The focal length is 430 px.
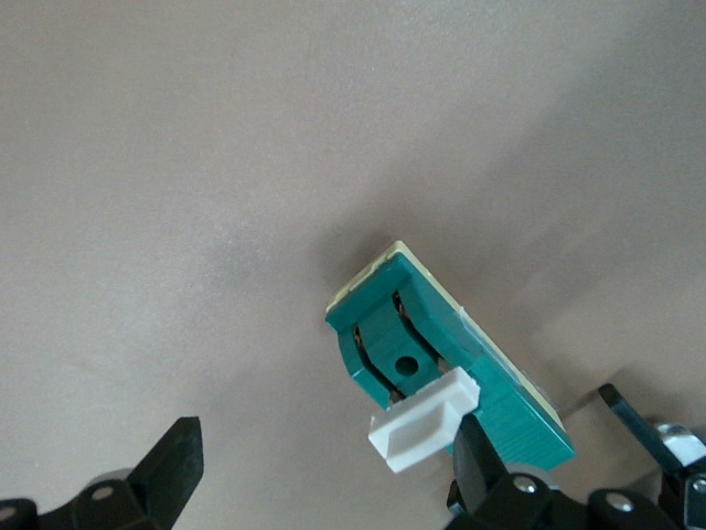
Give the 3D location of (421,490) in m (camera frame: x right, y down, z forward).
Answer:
(0.037, 0.124, 0.235)

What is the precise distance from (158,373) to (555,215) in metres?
0.213

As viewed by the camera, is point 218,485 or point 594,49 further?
point 218,485

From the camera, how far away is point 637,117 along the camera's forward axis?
0.551ft

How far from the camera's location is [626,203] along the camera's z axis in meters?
0.178

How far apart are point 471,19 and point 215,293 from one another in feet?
0.537

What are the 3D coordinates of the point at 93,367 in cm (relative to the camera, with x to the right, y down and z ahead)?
(-14.4, 5.5, 23.2)

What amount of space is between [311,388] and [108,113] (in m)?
0.161

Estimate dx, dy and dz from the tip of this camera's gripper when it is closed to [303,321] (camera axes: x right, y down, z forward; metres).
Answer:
(-0.015, -0.033, 0.046)

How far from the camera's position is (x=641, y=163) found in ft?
0.567

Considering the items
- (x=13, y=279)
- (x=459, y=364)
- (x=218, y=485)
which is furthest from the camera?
(x=218, y=485)

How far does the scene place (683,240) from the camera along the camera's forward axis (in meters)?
0.180

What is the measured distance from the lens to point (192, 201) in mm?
197

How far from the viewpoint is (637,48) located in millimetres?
161

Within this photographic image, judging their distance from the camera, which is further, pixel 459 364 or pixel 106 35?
pixel 106 35

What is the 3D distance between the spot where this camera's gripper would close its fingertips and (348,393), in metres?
0.057

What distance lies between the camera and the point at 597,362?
201mm

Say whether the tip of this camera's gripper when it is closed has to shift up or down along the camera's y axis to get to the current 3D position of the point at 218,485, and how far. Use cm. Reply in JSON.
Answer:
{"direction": "down", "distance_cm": 6.9}

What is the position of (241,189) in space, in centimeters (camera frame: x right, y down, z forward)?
(-5.2, -3.5, 19.3)

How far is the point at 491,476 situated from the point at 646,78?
0.158 meters

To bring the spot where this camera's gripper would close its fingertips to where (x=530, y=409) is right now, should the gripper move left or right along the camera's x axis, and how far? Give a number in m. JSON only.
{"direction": "right", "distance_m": 0.084}

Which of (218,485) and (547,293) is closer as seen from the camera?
(547,293)

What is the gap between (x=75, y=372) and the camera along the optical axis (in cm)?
23.4

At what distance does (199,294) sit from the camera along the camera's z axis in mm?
211

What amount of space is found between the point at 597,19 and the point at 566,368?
149mm

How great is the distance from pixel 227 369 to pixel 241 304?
0.039 metres

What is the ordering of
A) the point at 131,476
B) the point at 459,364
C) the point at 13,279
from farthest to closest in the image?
1. the point at 13,279
2. the point at 459,364
3. the point at 131,476
